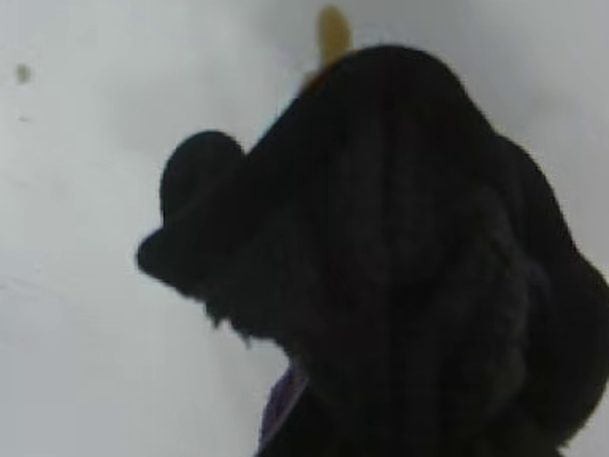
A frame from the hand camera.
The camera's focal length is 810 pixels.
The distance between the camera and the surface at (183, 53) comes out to 25.9 cm.
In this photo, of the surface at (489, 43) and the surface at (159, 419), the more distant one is the surface at (159, 419).
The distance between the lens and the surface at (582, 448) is 21.0 cm.
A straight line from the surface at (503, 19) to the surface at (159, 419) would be 18.1 cm long.
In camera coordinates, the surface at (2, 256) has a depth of 32.2 cm.
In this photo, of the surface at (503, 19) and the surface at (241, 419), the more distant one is the surface at (241, 419).
